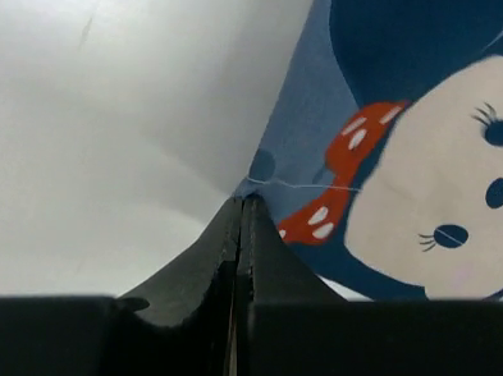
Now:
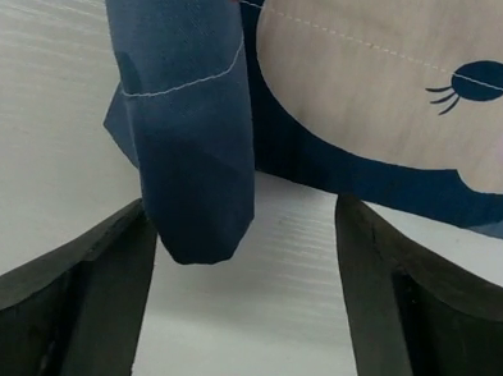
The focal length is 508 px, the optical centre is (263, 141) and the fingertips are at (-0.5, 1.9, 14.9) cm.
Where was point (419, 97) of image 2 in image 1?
[413, 239]
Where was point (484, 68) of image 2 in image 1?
[453, 228]
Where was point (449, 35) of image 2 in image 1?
[438, 206]
